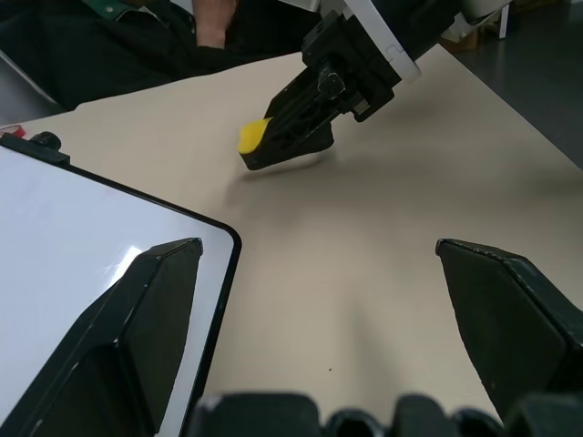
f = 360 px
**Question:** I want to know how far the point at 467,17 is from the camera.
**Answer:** Approx. 0.195m.

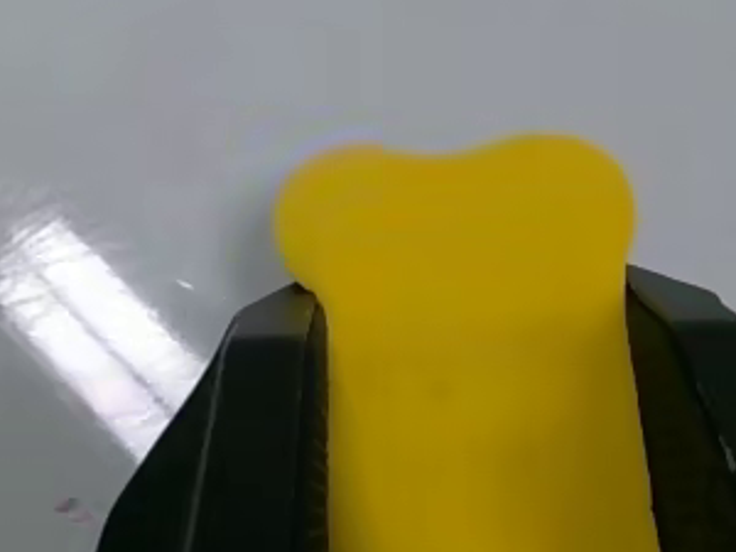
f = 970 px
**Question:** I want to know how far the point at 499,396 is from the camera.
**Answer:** Approx. 0.090m.

